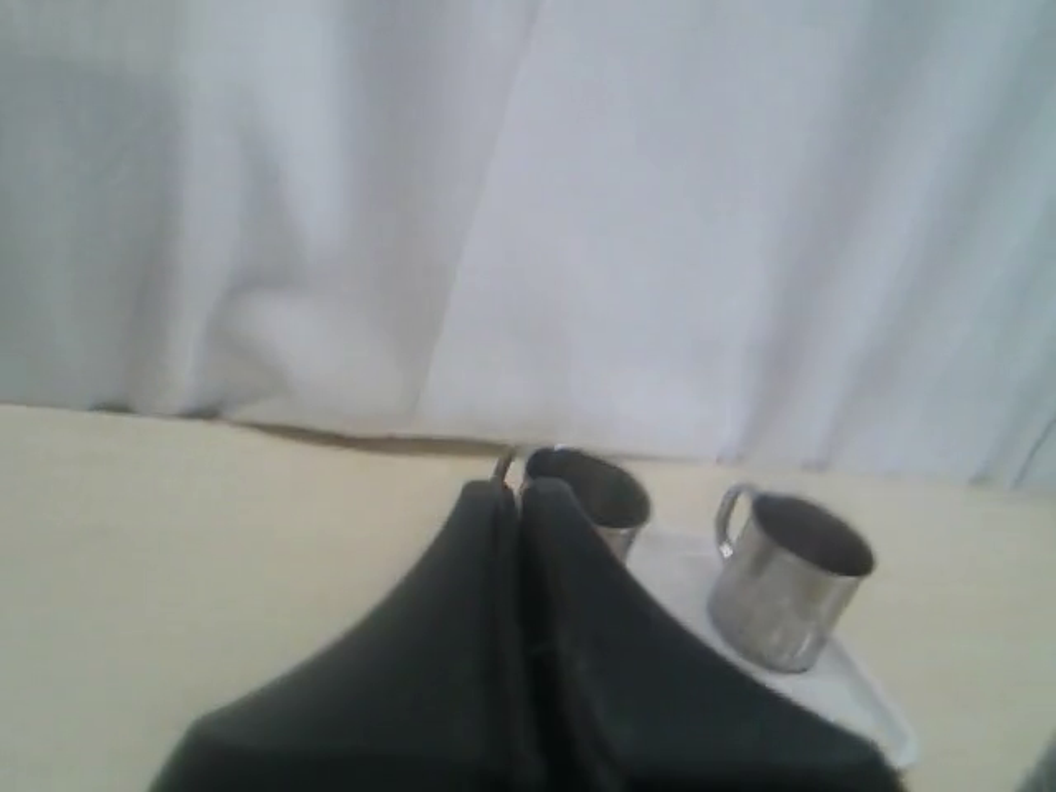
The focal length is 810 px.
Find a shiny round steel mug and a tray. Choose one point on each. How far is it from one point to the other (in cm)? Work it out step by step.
Shiny round steel mug: pixel (797, 561), depth ≈ 49.5 cm
Tray: pixel (677, 565), depth ≈ 63.2 cm
Difference across the image ≈ 6.0 cm
Depth difference = 63.2 - 49.5 = 13.7 cm
Total distance = sqrt(difference across the image^2 + depth difference^2) = sqrt(6.0^2 + 13.7^2) = 15.0 cm
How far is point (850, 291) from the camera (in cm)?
67.1
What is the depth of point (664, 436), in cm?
72.3
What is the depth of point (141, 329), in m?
0.541
